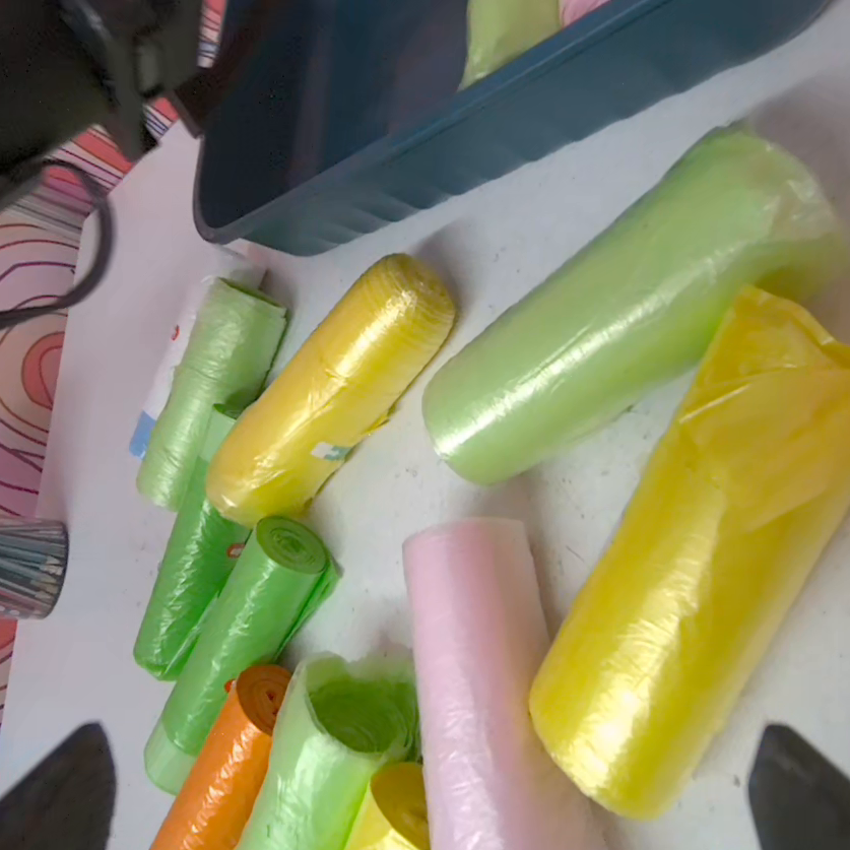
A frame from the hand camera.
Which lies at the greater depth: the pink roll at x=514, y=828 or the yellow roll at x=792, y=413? the pink roll
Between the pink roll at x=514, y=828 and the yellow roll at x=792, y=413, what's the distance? about 14.5 centimeters
